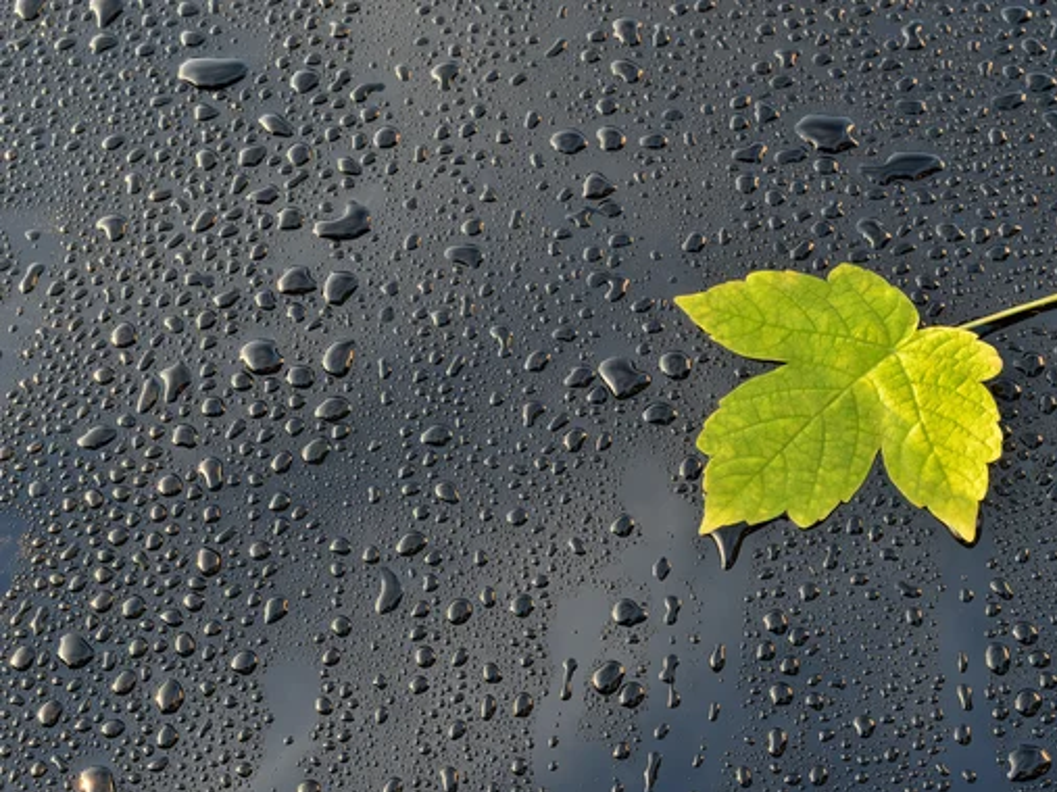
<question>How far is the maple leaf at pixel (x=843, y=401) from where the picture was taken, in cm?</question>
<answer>It's 27.7 cm away.</answer>
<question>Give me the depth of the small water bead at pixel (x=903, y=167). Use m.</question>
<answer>Looks like 0.293 m.</answer>
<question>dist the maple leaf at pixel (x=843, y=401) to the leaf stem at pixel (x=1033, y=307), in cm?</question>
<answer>Best guess: 3.5 cm.</answer>
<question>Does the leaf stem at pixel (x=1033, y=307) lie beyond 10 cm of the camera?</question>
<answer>Yes.</answer>
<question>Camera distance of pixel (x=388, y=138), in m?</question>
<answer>I'd estimate 0.299 m.</answer>
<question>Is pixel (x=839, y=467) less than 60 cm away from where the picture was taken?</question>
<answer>Yes.</answer>
